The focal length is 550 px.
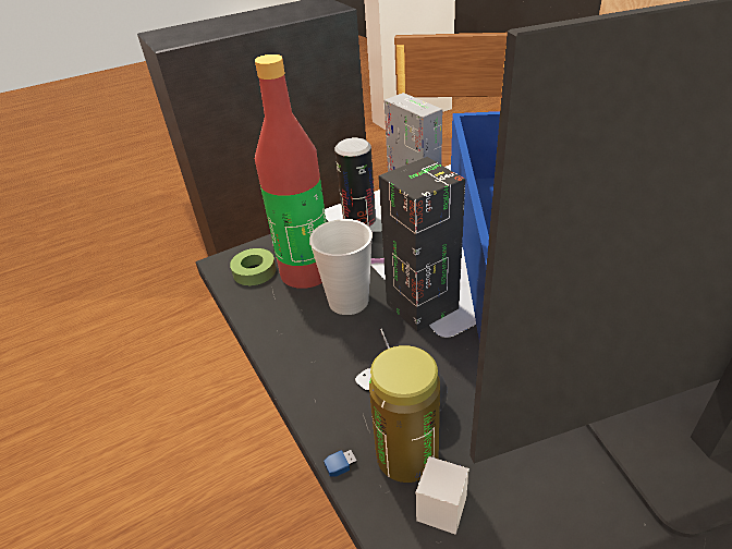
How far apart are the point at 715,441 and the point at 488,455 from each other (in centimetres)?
23.8

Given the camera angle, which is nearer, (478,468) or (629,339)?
(629,339)

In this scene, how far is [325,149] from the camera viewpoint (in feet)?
6.87

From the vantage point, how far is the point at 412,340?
0.68 meters

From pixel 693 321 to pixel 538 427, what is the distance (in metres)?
0.14

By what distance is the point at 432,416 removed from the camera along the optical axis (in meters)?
0.48

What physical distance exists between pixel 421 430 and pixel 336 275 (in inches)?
9.81

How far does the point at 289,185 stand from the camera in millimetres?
669

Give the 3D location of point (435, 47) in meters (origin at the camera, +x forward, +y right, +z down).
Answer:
(1.939, 0.243, -0.798)

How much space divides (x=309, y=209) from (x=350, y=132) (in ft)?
4.86

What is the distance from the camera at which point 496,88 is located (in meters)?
2.00

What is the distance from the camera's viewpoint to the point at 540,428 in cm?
44.2

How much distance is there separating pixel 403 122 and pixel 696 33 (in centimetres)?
56.8

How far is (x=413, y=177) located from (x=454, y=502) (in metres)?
0.33

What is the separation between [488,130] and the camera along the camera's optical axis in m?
0.90

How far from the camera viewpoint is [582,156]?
28.4cm

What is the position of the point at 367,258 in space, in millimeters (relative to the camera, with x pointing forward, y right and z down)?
(678, 2, -19)

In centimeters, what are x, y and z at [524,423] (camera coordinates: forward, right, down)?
(42.9, 12.4, 11.6)

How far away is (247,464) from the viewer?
5.378 ft
